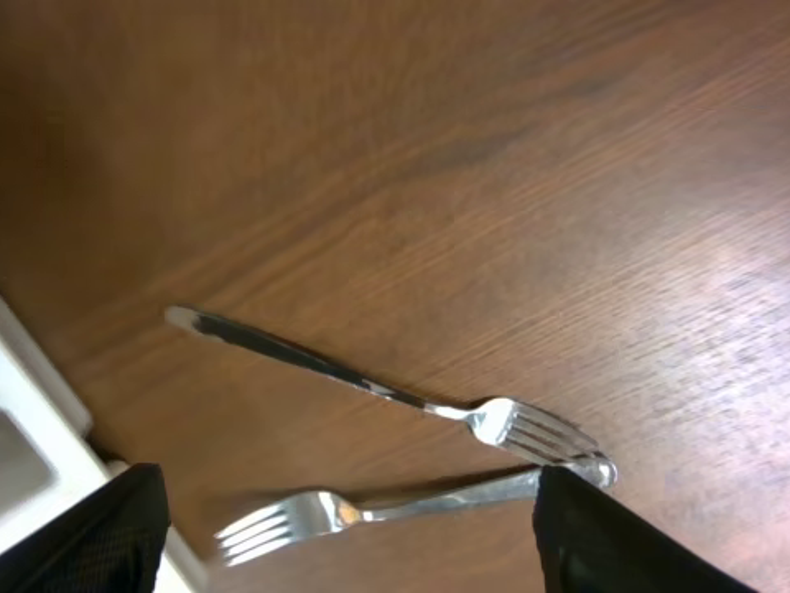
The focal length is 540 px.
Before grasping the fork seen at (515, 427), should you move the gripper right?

Yes.

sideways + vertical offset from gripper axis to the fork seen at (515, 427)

0.079 metres to the right; 0.087 metres down.

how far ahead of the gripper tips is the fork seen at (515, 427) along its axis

0.127 metres.

